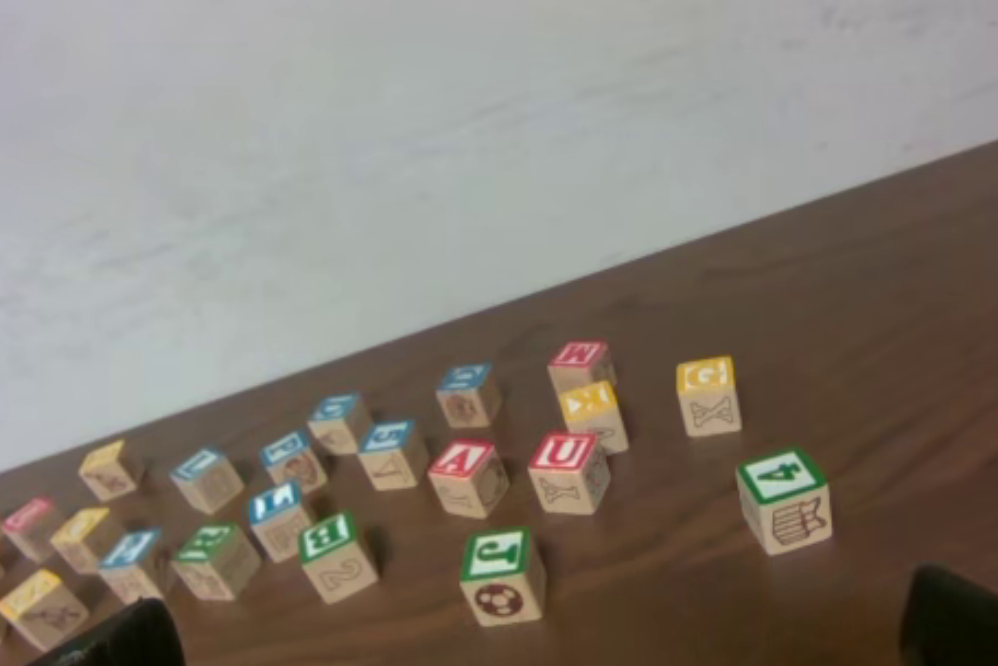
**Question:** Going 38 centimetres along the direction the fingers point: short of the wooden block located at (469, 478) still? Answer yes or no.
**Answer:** no

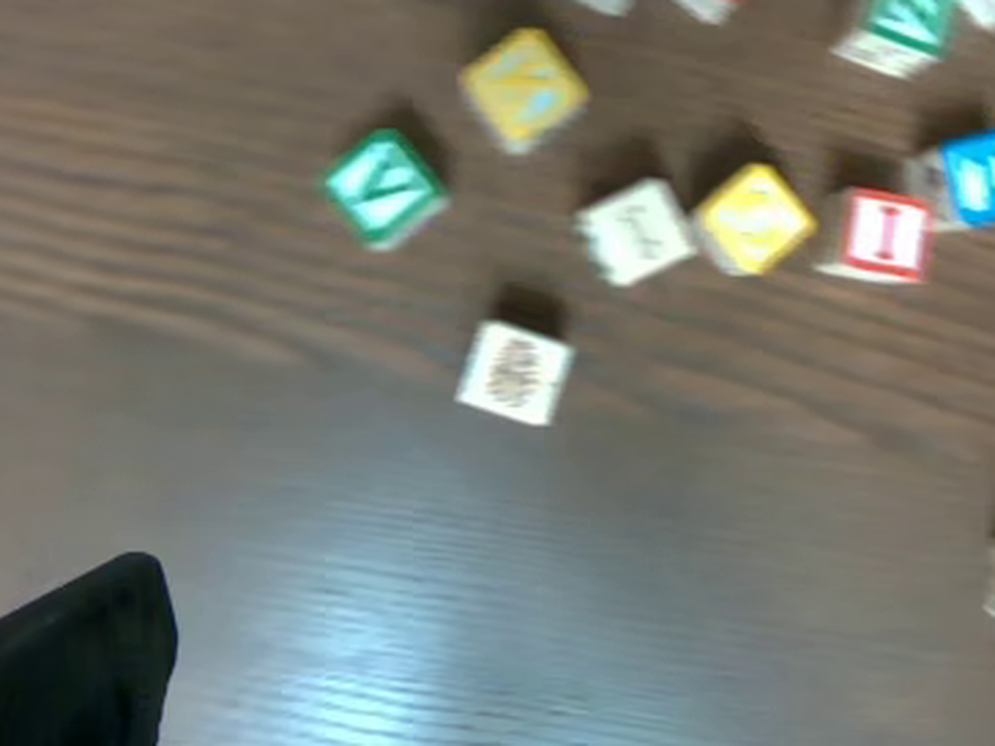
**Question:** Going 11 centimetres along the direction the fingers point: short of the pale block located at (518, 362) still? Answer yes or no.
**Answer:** yes

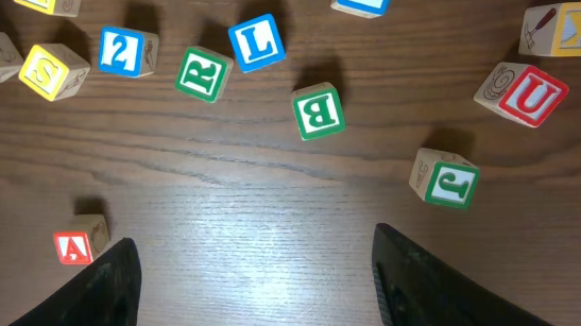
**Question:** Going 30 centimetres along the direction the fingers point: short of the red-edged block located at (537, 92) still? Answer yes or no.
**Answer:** no

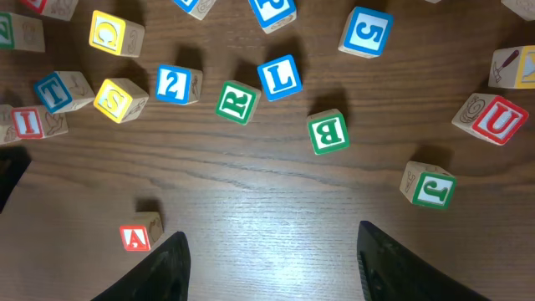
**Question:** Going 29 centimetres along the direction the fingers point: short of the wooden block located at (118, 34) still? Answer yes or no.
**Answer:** no

